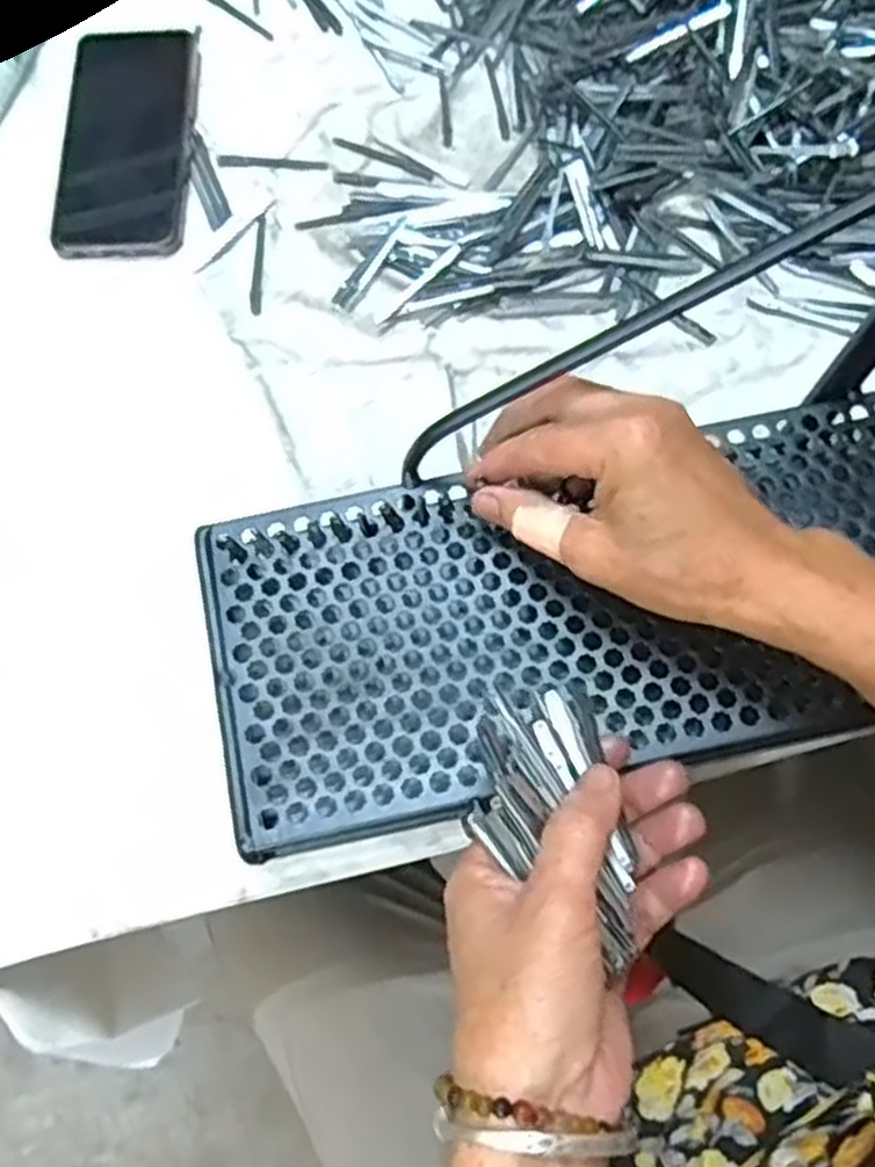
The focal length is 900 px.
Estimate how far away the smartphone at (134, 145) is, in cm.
55.4
